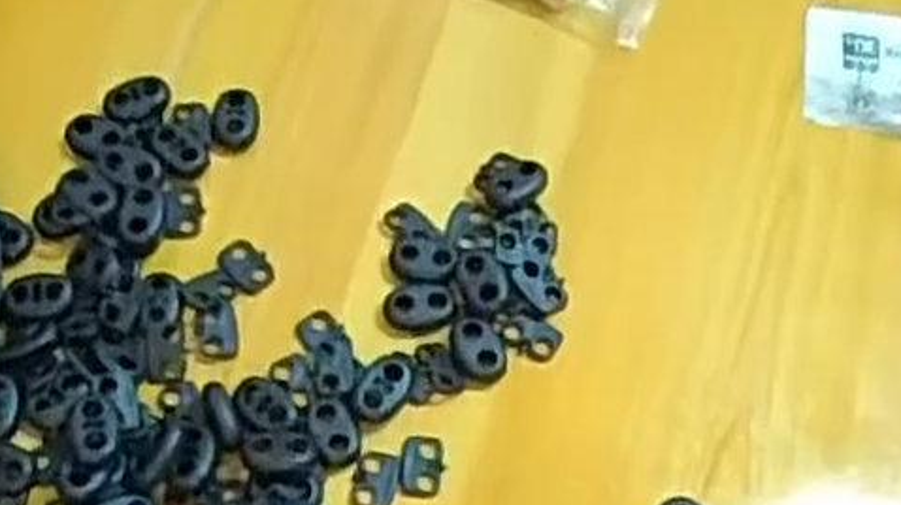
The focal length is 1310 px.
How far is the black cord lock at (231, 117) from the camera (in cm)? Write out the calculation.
Edge pixels: (234, 88), (234, 154)
Actual size ≈ 2.2 cm
Size in the image = 154 - 88 = 66 px
Distance from the camera = focal length × actual size / size in the image = 1310 × 2.2 / 66 = 43.7 cm
